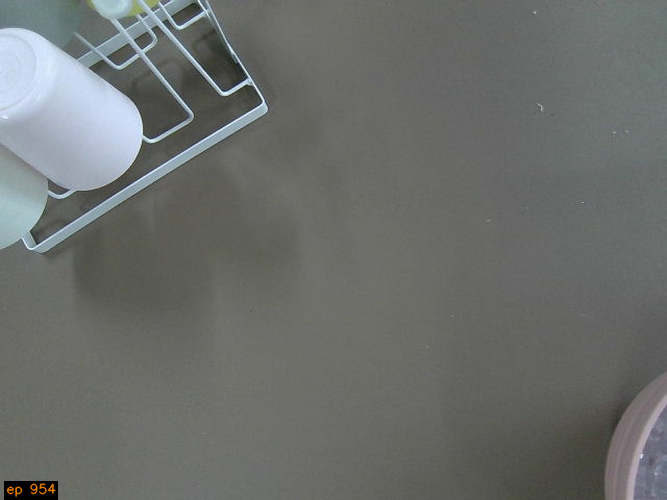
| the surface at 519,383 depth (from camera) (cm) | 36 |
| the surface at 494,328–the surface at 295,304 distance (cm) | 15 |
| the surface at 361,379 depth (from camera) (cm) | 37 |
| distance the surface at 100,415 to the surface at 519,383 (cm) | 32 |
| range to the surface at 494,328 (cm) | 37 |
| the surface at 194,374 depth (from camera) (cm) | 38 |
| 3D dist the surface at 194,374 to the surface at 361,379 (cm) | 13 |
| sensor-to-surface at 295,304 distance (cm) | 38 |
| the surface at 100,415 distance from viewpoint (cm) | 37 |
